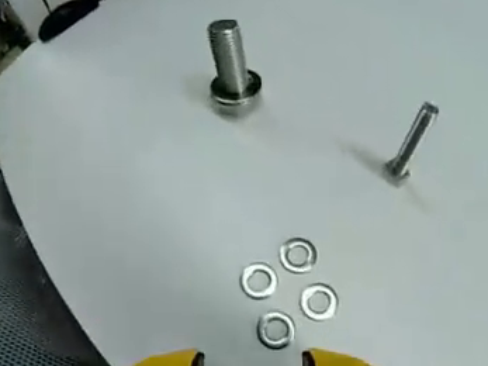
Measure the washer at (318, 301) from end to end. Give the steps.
True span ~ 1.9 cm
Endpoints: (318, 283), (318, 320)
Span in the image = 320 - 283 = 37 px
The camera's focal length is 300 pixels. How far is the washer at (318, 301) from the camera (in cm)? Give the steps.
Depth = focal length * true span / span in the image = 300 * 1.9 / 37 = 15.4 cm
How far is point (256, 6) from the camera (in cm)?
26.4
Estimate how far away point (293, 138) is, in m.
0.185
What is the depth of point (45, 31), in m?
0.322
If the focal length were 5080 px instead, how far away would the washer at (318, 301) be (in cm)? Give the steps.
Depth = focal length * true span / span in the image = 5080 * 1.9 / 37 = 260.9 cm
